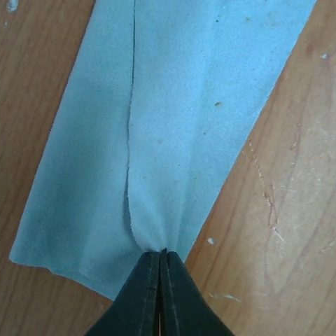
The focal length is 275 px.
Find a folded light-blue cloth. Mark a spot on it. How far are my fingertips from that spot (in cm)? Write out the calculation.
Where the fingertips would meet: pixel (159, 269), depth ≈ 9.5 cm
Folded light-blue cloth: pixel (179, 105), depth ≈ 9.3 cm
Ahead = object depth - fingertip depth = 9.3 - 9.5 = -0.2 cm
Right of the fingertips ≈ 0.7 cm
Down from the fingertips ≈ -5.6 cm
Total distance = sqrt(ahead^2 + right^2 + down^2) = sqrt((-0.2)^2 + 0.7^2 + (-5.6)^2) = 5.6 cm
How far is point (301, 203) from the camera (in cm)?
9.5
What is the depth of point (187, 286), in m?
0.07
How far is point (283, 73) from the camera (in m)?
0.09
